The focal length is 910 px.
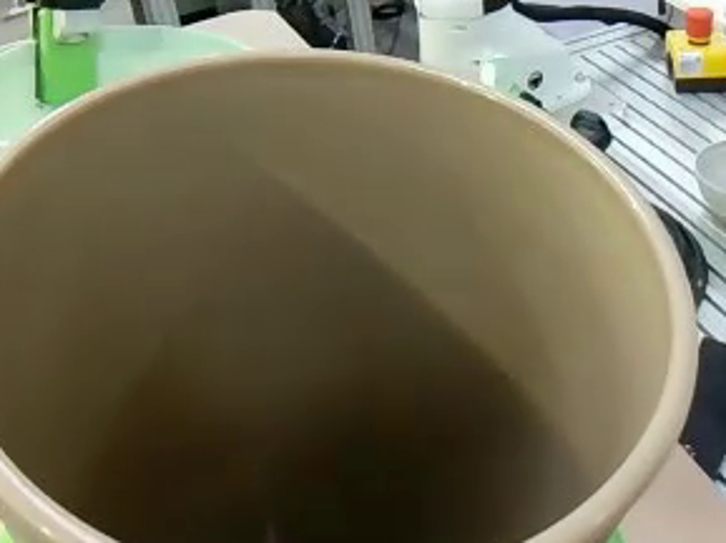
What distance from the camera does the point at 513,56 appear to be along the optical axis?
1.03 meters

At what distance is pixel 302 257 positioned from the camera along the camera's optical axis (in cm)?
13.9

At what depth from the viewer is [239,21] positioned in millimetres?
1091

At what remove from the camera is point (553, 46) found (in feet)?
3.50

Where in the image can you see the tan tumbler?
(315,393)

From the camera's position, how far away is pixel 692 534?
45.4 centimetres

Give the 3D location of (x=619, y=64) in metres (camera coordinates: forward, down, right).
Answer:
(1.171, -0.277, 0.344)

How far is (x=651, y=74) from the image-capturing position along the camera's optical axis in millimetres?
1137

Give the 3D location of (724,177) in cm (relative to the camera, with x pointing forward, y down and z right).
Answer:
(87.8, -9.4, 36.9)

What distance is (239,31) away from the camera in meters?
1.07

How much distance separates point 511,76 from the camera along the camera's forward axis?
40.75 inches
